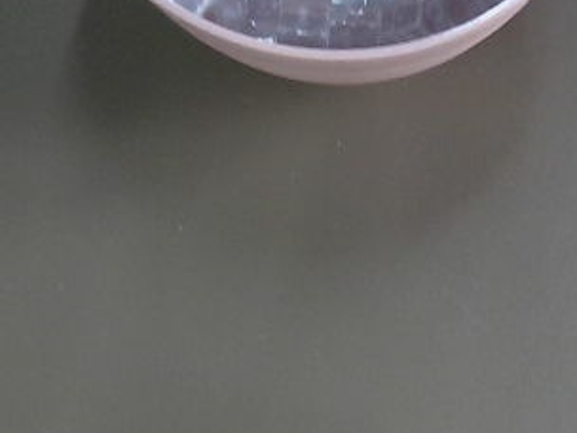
The segment joining the surface at 38,350 and the surface at 458,225 has a length of 18 centimeters.
The segment joining the surface at 25,33 and the surface at 55,285 has a length of 11 centimeters.
The segment joining the surface at 471,346 and the surface at 276,278 has a length of 8 centimeters.
The depth at the surface at 458,225 is 36 centimeters.
